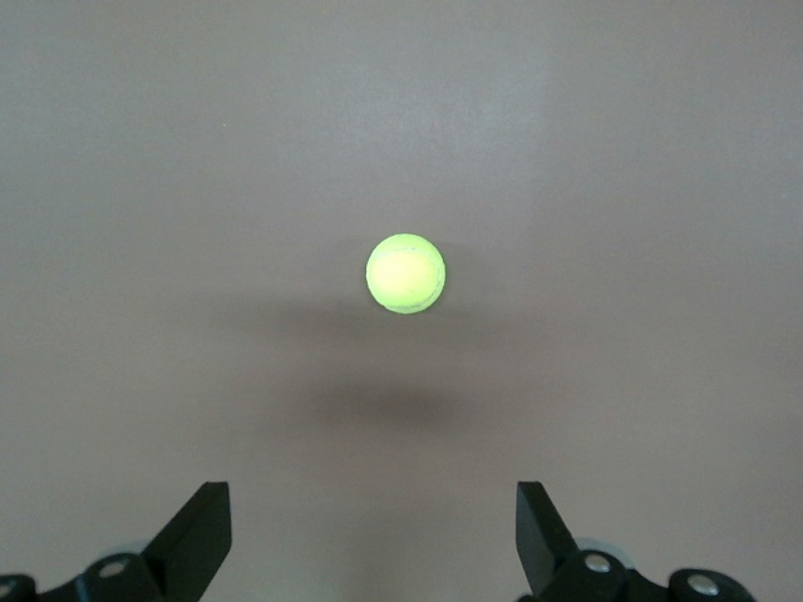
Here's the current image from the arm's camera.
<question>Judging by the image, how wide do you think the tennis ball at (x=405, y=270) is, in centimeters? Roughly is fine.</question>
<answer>6</answer>
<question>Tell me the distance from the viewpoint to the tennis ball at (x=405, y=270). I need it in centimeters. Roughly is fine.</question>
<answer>38</answer>
